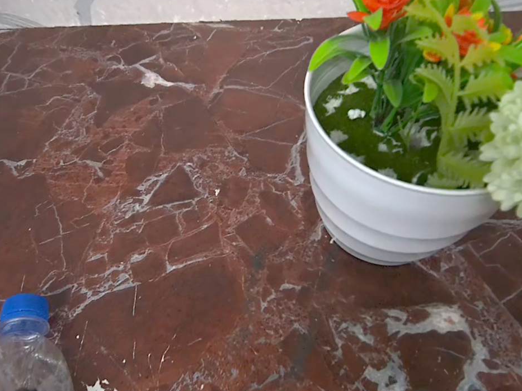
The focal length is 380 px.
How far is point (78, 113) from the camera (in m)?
0.404
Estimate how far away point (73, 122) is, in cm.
39.7
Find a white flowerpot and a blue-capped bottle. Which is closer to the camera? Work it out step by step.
White flowerpot: at (389, 220), depth ≈ 20.1 cm
Blue-capped bottle: at (24, 362), depth ≈ 23.2 cm
Compare the depths: 20.1 < 23.2
Closer: white flowerpot
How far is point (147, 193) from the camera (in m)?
0.335
